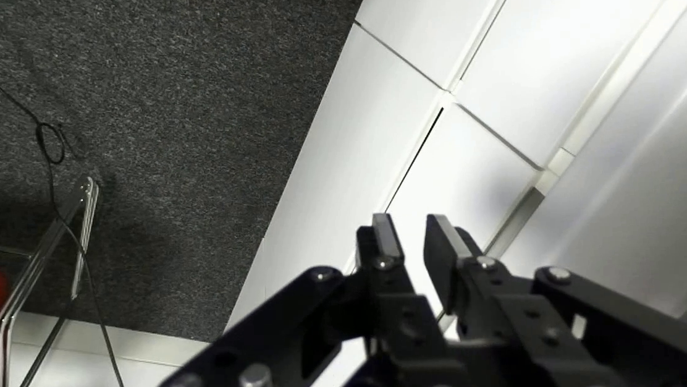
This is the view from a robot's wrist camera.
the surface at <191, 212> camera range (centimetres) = 138.4
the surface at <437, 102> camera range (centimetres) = 56.0
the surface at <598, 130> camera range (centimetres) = 30.0
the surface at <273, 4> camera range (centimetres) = 108.9
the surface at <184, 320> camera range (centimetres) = 162.5
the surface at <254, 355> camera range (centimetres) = 9.4
